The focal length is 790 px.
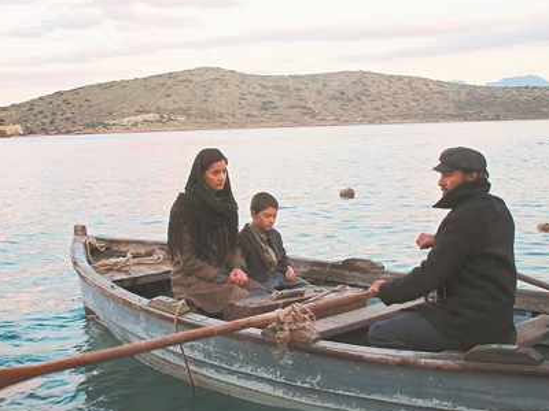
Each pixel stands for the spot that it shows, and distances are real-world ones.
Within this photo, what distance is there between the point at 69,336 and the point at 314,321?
17.2ft

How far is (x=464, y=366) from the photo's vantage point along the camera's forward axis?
571 cm

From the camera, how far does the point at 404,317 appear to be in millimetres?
6496

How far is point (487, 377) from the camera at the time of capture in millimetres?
5692

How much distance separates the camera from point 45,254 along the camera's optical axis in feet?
62.2

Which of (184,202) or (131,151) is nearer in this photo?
(184,202)

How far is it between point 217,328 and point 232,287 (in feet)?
6.31

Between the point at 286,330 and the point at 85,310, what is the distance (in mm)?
5973

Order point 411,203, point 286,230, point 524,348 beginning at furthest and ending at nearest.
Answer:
1. point 411,203
2. point 286,230
3. point 524,348

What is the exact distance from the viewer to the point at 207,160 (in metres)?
7.90

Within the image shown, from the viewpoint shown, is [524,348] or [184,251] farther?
[184,251]

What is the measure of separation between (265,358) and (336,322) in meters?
0.73

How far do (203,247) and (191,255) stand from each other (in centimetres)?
16

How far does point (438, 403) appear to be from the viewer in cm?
598

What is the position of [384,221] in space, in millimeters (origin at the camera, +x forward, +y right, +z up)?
(23401, 3248, -469)

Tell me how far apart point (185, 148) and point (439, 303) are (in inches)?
2830

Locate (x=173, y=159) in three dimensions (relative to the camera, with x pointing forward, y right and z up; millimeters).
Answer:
(60247, -7657, 3478)

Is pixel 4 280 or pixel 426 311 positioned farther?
pixel 4 280

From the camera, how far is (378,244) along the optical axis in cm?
1917

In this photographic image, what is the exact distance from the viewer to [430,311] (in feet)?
20.8

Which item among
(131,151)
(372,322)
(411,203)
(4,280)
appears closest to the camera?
(372,322)

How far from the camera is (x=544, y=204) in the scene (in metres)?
25.3

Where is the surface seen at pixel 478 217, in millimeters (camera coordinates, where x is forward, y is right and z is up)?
(5726, 1463, -85)
